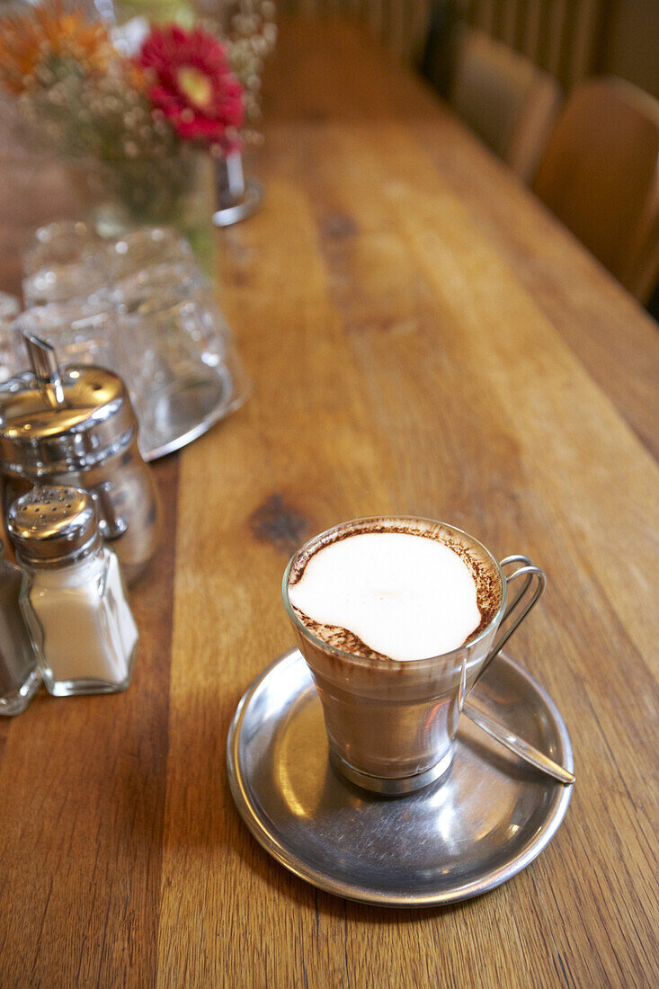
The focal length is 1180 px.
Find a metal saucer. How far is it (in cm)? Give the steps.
Position in the image: (407, 827)
Edge pixels: (229, 782), (565, 809)
Span in the image = sqrt((565 - 229)^2 + (809 - 782)^2) = 337 px
Physical span: about 13.4 cm
Depth = focal length * physical span / span in the image = 1180 * 13.4 / 337 = 46.9 cm
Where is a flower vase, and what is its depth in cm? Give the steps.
Position in the image: (155, 198)
Edge pixels: (82, 180), (214, 210)
Span in the image = sqrt((214 - 82)^2 + (210 - 180)^2) = 135 px
Physical span: about 10.2 cm
Depth = focal length * physical span / span in the image = 1180 * 10.2 / 135 = 89.2 cm
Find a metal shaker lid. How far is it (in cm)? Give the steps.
Position in the image: (53, 525)
Edge pixels: (7, 530), (97, 521)
Span in the image = sqrt((97 - 7)^2 + (530 - 521)^2) = 90 px
Physical span: about 3.6 cm
Depth = focal length * physical span / span in the image = 1180 * 3.6 / 90 = 47.2 cm
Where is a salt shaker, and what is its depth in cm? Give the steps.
Position in the image: (72, 592)
Edge pixels: (45, 485), (98, 691)
Span in the image = sqrt((98 - 45)^2 + (691 - 485)^2) = 213 px
Physical span: about 8.9 cm
Depth = focal length * physical span / span in the image = 1180 * 8.9 / 213 = 49.3 cm
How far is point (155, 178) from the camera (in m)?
0.874
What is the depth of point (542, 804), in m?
0.464
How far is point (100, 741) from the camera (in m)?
0.504
